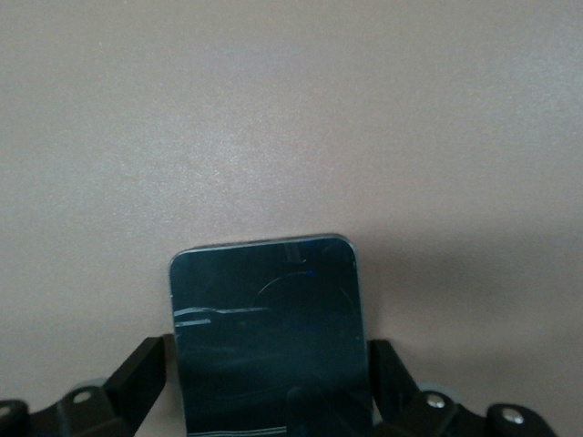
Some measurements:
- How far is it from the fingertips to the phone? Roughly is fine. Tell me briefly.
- Roughly 32 mm.
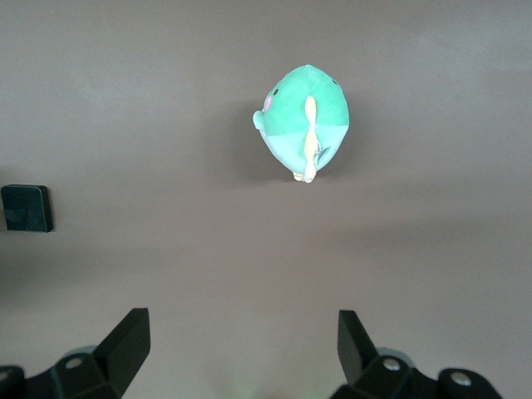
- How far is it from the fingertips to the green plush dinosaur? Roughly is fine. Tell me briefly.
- Roughly 246 mm.
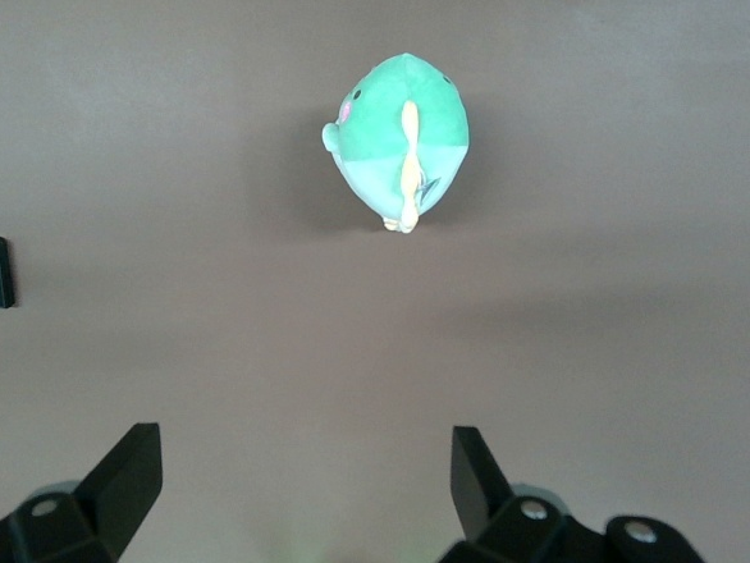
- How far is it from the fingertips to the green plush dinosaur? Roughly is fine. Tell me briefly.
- Roughly 248 mm.
